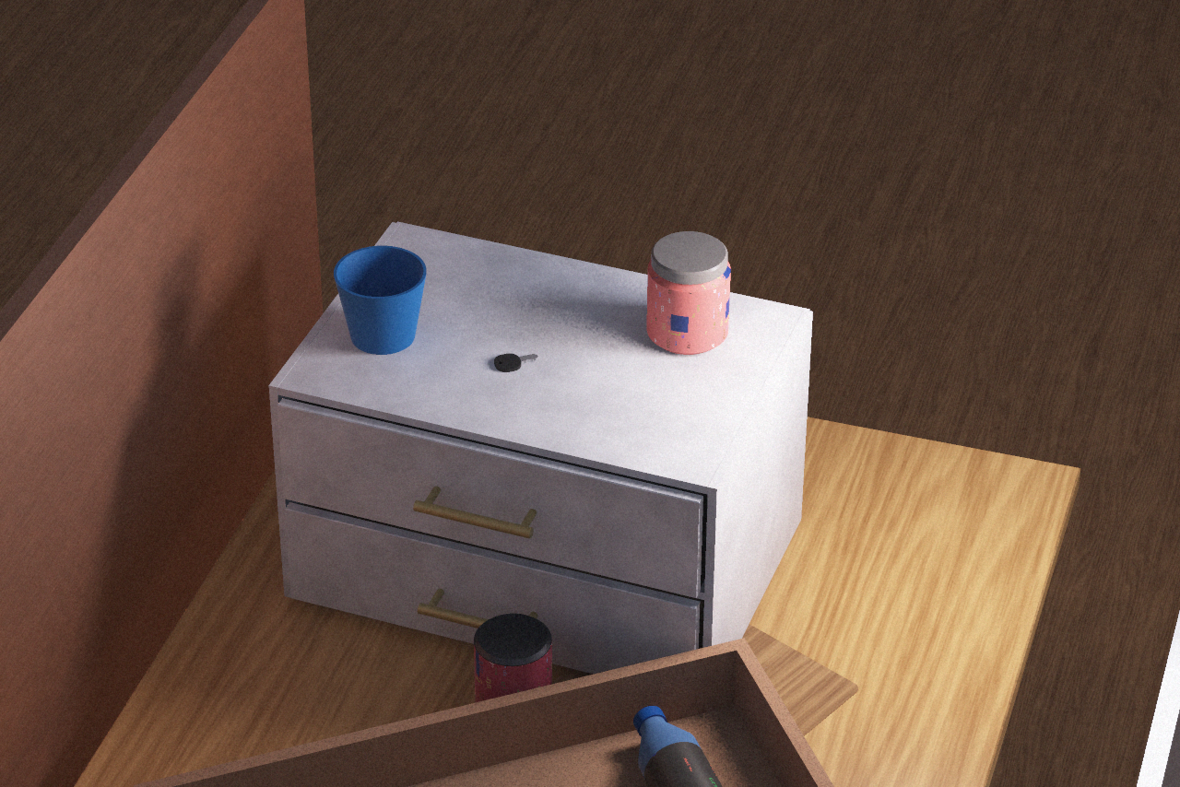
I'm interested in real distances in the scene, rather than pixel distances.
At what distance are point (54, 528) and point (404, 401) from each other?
13.79 inches

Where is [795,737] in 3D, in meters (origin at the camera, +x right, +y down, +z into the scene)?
(0.190, 0.319, 2.896)

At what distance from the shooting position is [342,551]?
308.6cm

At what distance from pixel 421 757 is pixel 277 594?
1.050ft

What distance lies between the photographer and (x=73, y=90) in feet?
17.445

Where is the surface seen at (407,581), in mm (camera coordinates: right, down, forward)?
(-179, 185, 3077)

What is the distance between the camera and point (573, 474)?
2919 mm

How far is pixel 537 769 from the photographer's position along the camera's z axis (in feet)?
9.724

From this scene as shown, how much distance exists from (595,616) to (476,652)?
133 millimetres

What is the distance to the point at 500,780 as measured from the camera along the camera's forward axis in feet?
9.687

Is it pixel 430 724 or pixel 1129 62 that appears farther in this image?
pixel 1129 62

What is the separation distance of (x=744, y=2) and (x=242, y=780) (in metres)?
2.954

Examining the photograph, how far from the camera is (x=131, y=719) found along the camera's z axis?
3.023 m

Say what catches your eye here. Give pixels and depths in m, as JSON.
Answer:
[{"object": "cup", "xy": [381, 297], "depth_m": 2.994}, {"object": "key", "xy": [512, 361], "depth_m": 3.034}]

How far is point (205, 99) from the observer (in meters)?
3.086

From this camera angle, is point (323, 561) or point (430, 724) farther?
point (323, 561)

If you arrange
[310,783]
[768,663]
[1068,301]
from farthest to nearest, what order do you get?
1. [1068,301]
2. [768,663]
3. [310,783]

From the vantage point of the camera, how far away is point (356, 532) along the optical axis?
3064 millimetres
